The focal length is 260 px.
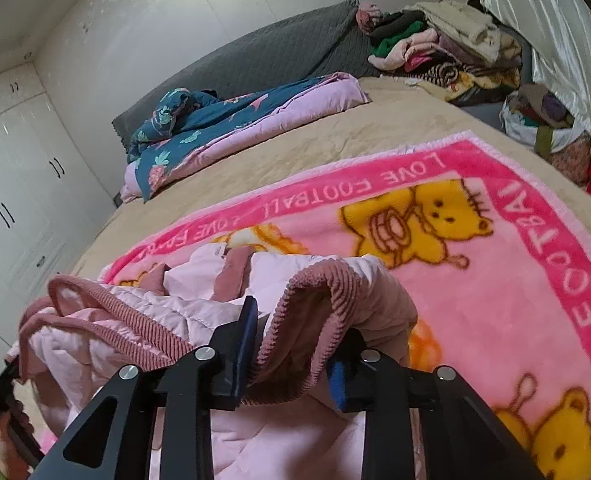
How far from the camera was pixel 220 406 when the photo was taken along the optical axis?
0.214 ft

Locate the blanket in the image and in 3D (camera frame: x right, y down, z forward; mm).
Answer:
(498, 285), at (224, 49, 213)

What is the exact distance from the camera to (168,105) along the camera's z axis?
1.109m

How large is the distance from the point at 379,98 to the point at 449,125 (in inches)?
19.48

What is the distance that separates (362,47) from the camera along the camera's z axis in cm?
131.9

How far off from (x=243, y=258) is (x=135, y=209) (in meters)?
1.183

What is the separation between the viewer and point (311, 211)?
45.3 cm

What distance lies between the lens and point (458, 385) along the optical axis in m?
0.059

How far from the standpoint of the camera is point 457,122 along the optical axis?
0.526 meters

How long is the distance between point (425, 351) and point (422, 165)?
35.4 centimetres

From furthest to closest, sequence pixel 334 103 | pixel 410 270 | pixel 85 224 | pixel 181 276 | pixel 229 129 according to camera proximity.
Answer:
pixel 85 224 → pixel 229 129 → pixel 334 103 → pixel 181 276 → pixel 410 270

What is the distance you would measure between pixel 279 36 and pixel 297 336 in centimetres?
190.8

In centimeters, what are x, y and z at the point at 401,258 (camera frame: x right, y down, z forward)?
(13.6, 2.4, 30.8)

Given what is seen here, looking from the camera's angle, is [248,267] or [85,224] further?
[85,224]

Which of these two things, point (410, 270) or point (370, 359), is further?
point (410, 270)

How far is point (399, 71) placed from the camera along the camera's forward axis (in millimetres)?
1137

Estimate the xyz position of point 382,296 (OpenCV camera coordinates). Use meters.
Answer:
(0.035, 0.023, 0.098)

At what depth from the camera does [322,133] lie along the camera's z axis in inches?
32.14
